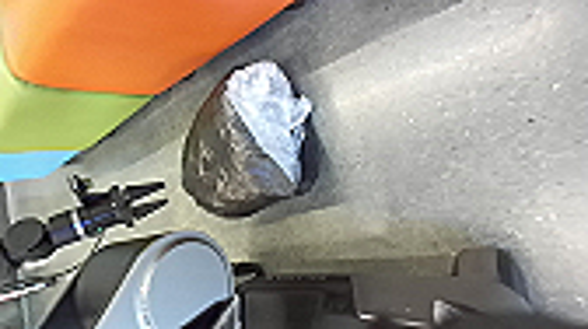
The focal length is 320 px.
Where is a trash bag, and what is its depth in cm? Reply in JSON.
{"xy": [246, 138], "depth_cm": 60.6}
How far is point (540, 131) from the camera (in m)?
0.485
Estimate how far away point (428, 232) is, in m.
0.594
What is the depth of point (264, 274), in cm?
86.7
